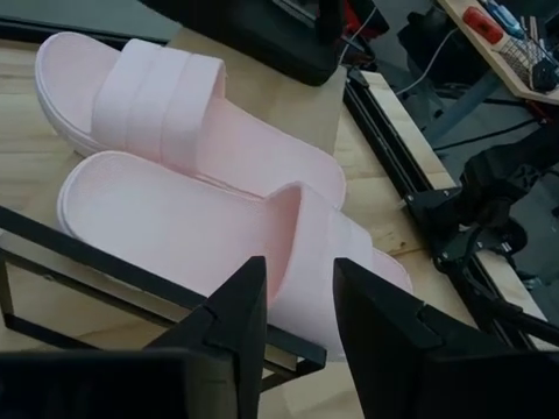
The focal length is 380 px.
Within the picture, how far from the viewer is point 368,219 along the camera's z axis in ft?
1.968

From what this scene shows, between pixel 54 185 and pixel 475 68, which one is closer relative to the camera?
pixel 54 185

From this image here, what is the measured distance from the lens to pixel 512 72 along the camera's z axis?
1.729 metres

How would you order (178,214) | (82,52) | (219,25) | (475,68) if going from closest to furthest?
(178,214), (82,52), (219,25), (475,68)

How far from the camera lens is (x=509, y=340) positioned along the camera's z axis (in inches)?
22.75

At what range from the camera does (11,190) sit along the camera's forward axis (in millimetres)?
366

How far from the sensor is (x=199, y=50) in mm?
388

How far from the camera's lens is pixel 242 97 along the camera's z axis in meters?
0.380

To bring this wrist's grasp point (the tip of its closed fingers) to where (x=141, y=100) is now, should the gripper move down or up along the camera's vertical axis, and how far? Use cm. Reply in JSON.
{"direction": "up", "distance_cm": 9.0}

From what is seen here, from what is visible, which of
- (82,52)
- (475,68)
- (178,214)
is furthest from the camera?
(475,68)

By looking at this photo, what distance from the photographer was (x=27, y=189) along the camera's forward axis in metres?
0.373

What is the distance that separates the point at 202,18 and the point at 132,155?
218 mm

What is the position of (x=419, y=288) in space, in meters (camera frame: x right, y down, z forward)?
(0.210, 0.118, 0.570)

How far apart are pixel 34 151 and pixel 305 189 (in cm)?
32.2

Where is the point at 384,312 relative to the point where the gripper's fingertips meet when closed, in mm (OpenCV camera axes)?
(14, -1, -38)

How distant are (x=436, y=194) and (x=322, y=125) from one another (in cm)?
35.4

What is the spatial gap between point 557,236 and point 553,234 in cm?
2.8

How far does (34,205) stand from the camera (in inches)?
9.05

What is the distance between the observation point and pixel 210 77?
263 millimetres

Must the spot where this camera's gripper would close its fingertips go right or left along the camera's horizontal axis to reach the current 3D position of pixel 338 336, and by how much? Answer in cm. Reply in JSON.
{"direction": "right", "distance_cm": 2.9}

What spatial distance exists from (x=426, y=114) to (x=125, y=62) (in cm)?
278.1

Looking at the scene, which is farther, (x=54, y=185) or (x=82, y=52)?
(x=82, y=52)

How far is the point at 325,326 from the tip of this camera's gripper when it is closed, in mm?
125

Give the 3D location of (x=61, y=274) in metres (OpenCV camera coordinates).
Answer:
(-0.124, 0.037, 0.208)

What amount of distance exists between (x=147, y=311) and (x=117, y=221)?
0.056 metres

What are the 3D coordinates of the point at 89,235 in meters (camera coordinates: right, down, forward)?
(-0.105, 0.014, 0.202)

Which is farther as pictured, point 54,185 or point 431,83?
point 431,83
